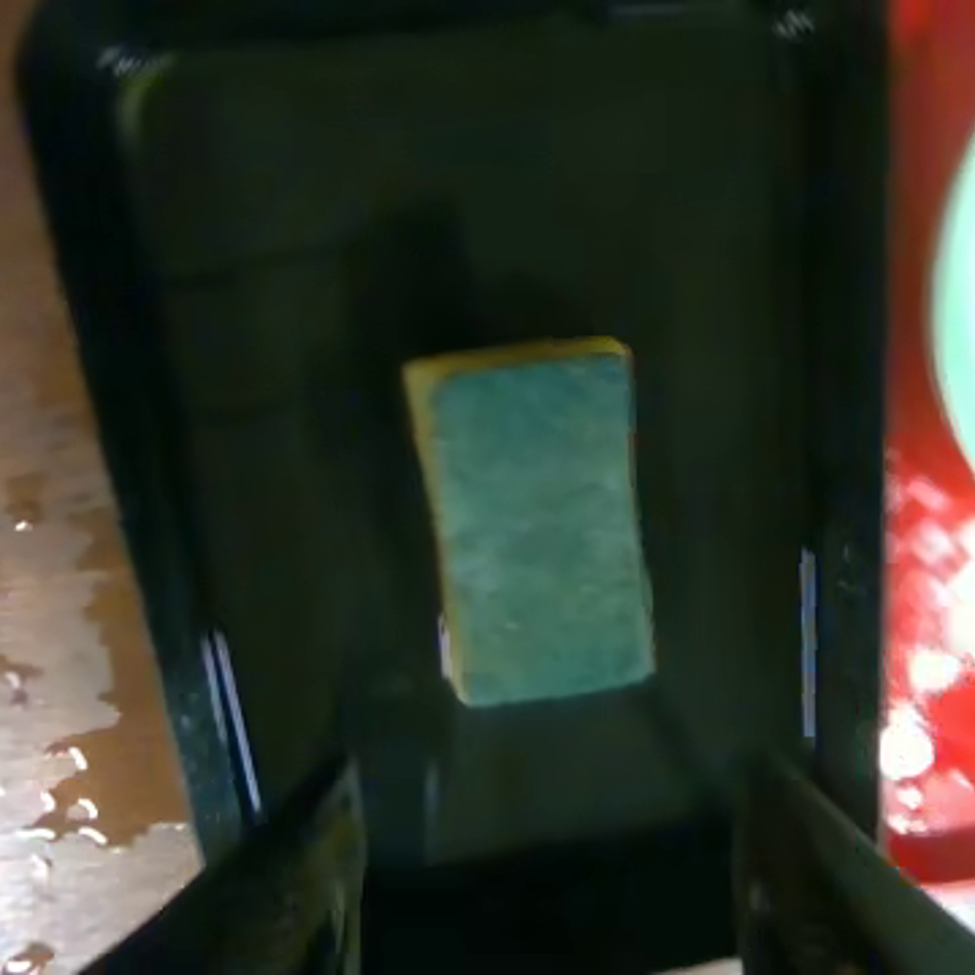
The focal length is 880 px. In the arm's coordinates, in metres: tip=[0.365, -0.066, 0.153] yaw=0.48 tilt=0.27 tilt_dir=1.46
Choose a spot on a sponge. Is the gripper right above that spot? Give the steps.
Sponge: at (532, 515)
Spot straight below the gripper: (473, 502)
Gap right in the image ≈ 0.016 m
Gap up in the image ≈ -0.005 m
Image right, in the arm's axes = (cos(yaw), sin(yaw)) = (cos(0.48), sin(0.48)) = (0.887, 0.462)
Image up, in the arm's axes = (-sin(yaw), cos(yaw)) = (-0.462, 0.887)
Move = gap right × image right + gap up × image up = 0.016 × (0.887, 0.462) + (-0.005) × (-0.462, 0.887) = (0.017, 0.003) m
Goal = tip + move = (0.365, -0.066) + (0.017, 0.003) = (0.382, -0.063) m
Length of the move = √(0.017² + 0.003²) = 0.017 m
Lined up (within 0.02 m)? 0.017 < 0.02, so yes
